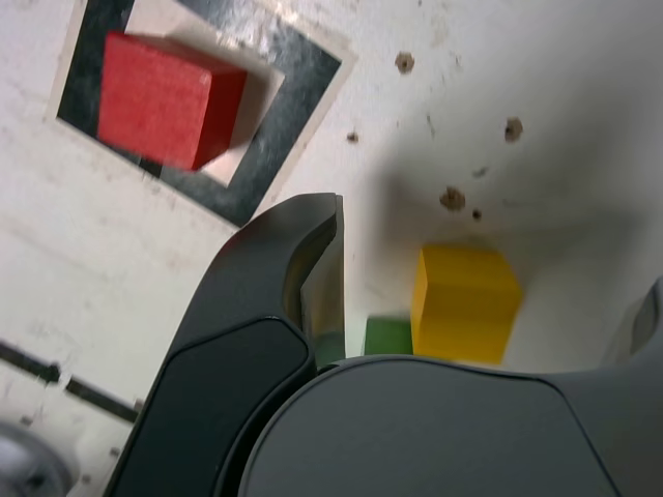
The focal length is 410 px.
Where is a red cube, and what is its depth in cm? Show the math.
Position in the image: (156, 98)
Edge pixels: (101, 94), (241, 112)
Span in pixels = √((241 - 101)² + (112 - 94)²) = 141 px
Physical span ≈ 5.8 cm
Depth = focal length · physical span / span in pixels = 410 · 5.8 / 141 = 16.9 cm
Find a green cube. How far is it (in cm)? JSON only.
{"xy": [390, 333], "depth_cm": 22.5}
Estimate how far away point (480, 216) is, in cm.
19.7
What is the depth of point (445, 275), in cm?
18.1
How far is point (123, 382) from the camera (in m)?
0.284
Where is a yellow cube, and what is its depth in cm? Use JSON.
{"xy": [464, 300], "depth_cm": 17.6}
